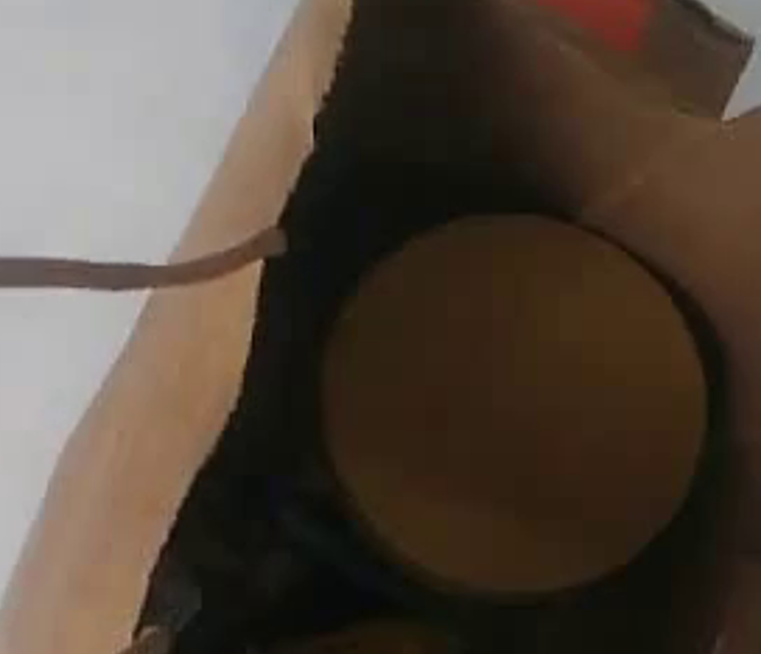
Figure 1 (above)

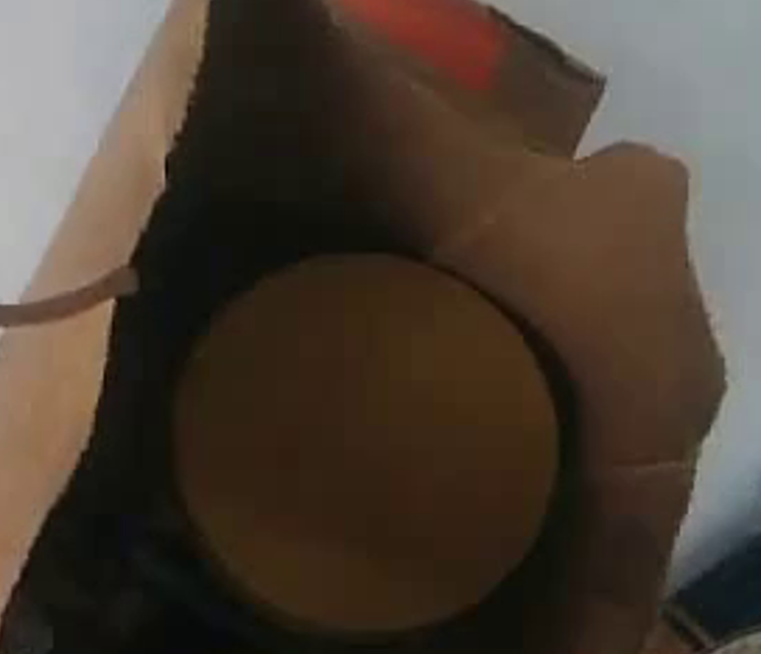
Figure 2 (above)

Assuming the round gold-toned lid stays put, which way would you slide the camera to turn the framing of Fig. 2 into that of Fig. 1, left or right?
left
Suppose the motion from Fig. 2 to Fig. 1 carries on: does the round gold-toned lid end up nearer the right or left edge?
right
